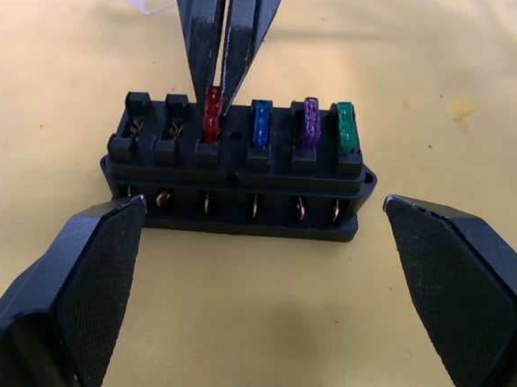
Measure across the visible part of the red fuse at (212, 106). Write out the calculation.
Real size ≈ 2.1 cm
Endpoints: (209, 143), (214, 86)
Size in pixels = √((214 - 209)² + (143 - 86)²) = 57 px
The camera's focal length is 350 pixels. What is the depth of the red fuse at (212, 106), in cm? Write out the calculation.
Distance from the camera = focal length · real size / size in pixels = 350 · 2.1 / 57 = 12.9 cm
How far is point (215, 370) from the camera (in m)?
0.110
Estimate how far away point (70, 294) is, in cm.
6.1
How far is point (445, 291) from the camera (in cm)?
7.4
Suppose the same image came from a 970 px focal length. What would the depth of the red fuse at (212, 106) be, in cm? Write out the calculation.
Distance from the camera = focal length · real size / size in pixels = 970 · 2.1 / 57 = 35.7 cm
